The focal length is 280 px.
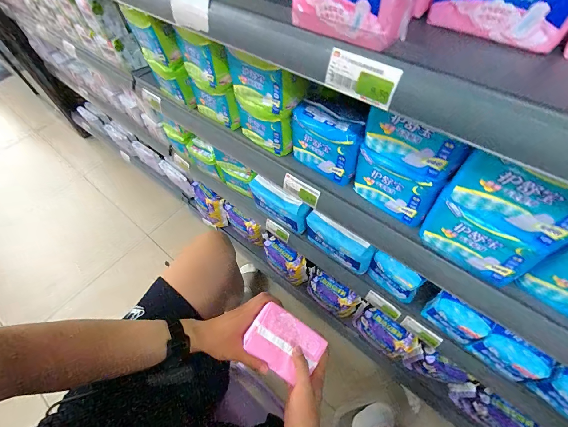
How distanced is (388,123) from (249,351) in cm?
39.6

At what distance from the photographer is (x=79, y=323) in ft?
1.340

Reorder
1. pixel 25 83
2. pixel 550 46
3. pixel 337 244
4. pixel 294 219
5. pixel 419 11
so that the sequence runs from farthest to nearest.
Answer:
pixel 25 83
pixel 294 219
pixel 337 244
pixel 419 11
pixel 550 46

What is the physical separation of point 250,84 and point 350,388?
877 millimetres

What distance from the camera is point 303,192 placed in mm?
539

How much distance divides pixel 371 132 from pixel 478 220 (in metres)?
0.178

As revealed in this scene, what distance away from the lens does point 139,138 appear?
1.170m

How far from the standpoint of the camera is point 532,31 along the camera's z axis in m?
0.259

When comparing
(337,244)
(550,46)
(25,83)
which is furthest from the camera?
(25,83)

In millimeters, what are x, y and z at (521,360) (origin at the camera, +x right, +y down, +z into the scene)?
(402, 248, 478)

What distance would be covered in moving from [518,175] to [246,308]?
41.9cm

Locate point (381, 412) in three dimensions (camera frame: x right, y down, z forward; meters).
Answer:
(0.287, 0.583, 0.832)

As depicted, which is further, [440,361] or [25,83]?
[25,83]

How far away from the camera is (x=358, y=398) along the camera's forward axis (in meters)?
0.850

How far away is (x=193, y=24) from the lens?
1.311 feet

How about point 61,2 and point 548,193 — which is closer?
point 548,193

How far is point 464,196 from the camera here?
13.52 inches

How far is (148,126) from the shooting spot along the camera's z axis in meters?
0.944

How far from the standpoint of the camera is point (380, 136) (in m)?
0.397

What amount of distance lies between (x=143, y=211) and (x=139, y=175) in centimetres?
17.5

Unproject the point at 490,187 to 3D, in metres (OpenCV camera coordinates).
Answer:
(0.231, -0.030, 0.316)

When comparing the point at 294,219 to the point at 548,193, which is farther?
the point at 294,219

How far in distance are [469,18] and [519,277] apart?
0.323 meters
